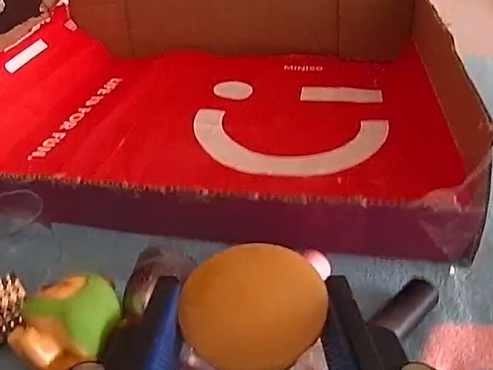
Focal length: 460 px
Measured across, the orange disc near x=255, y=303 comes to 1.4 in.
